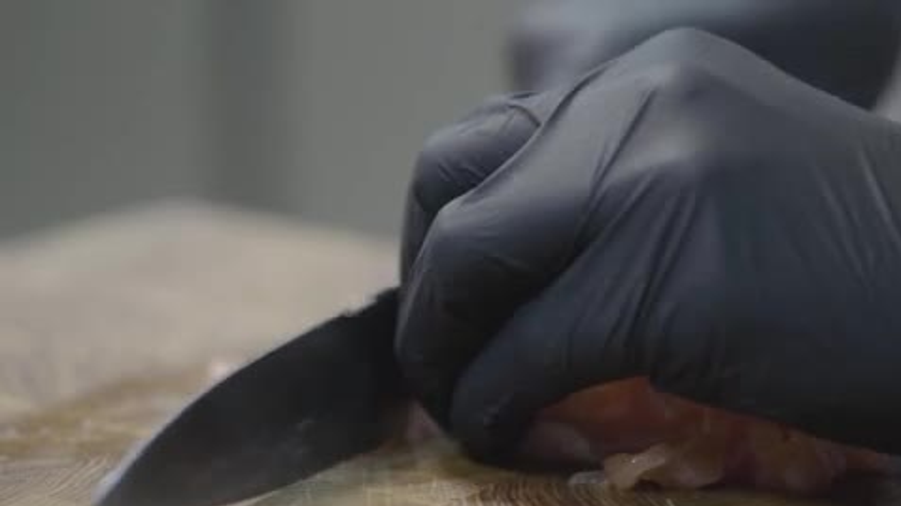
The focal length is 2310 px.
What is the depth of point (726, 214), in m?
0.479
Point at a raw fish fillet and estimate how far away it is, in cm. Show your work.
Pixel: (684, 442)
Endpoints: (424, 420), (881, 469)
Apparent size = √((881 - 424)² + (469 - 420)²) = 460 px
Actual size ≈ 10.3 cm
Depth = focal length × actual size / apparent size = 2310 × 10.3 / 460 = 51.7 cm
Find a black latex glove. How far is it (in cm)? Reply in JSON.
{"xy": [754, 263], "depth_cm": 47.8}
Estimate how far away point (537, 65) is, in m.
0.682
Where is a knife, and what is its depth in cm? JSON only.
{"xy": [272, 421], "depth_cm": 51.0}
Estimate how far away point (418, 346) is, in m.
0.517
